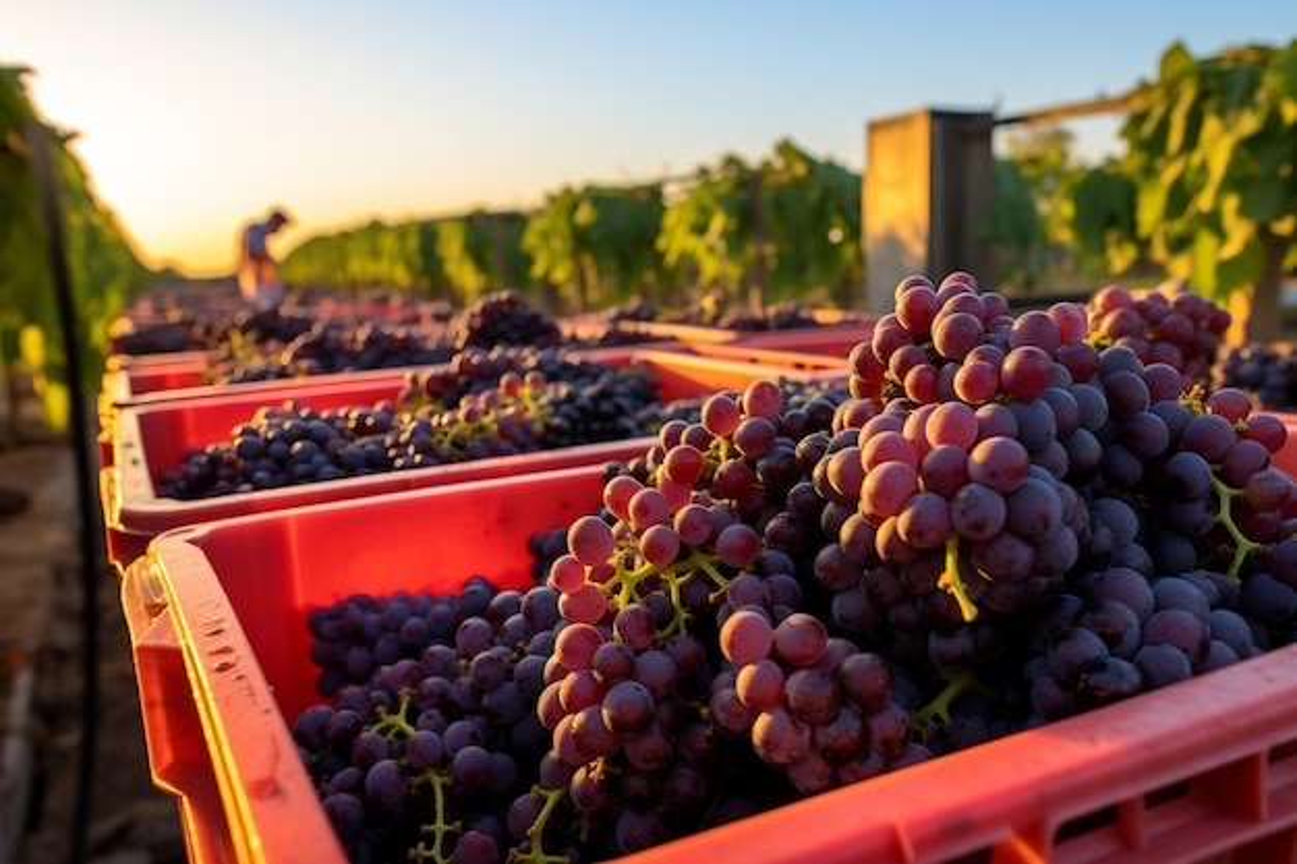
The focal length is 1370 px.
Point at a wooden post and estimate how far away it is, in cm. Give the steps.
Position in the image: (925, 199)
Endpoints: (889, 309), (949, 112)
Size in pixels = sqrt((949 - 889)^2 + (309 - 112)^2) = 206 px
Actual size ≈ 24.8 cm
Depth = focal length * actual size / size in pixels = 1370 * 24.8 / 206 = 164.9 cm
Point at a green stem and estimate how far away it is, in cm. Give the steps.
Position in the image: (1231, 525)
Endpoints: (1217, 477), (1237, 579)
Size in pixels = sqrt((1237 - 1217)^2 + (579 - 477)^2) = 104 px
Actual size ≈ 3.7 cm
Depth = focal length * actual size / size in pixels = 1370 * 3.7 / 104 = 48.7 cm
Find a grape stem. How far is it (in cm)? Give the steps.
Position in the image: (670, 579)
Endpoints: (601, 589), (728, 579)
Size in pixels = sqrt((728 - 601)^2 + (589 - 579)^2) = 127 px
Actual size ≈ 4.5 cm
Depth = focal length * actual size / size in pixels = 1370 * 4.5 / 127 = 48.5 cm
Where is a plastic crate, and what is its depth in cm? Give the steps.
Position in the image: (231, 409)
Endpoints: (100, 483), (840, 371)
Size in pixels = sqrt((840 - 100)^2 + (483 - 371)^2) = 748 px
Actual size ≈ 50.0 cm
Depth = focal length * actual size / size in pixels = 1370 * 50.0 / 748 = 91.6 cm
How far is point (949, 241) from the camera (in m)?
1.656
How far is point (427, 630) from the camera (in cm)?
59.6
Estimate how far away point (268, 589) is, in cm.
62.4
